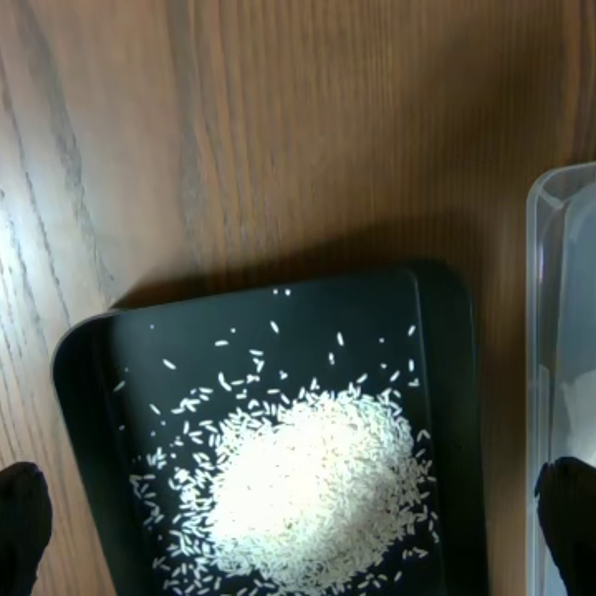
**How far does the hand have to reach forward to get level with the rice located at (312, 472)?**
15 cm

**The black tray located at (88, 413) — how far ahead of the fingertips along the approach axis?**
14 cm

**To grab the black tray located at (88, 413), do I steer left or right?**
left

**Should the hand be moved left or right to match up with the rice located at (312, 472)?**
right

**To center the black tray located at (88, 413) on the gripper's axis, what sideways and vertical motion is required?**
left: 10 cm; down: 9 cm

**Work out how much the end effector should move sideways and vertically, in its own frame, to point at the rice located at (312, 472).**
right: 1 cm; down: 15 cm

